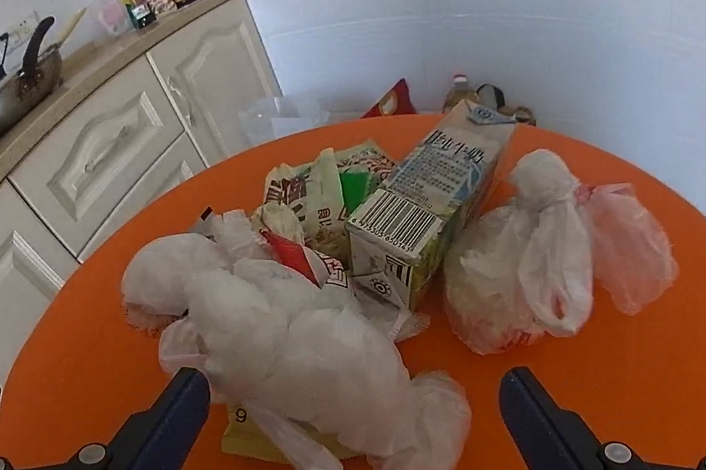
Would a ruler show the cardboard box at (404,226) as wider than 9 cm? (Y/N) N.
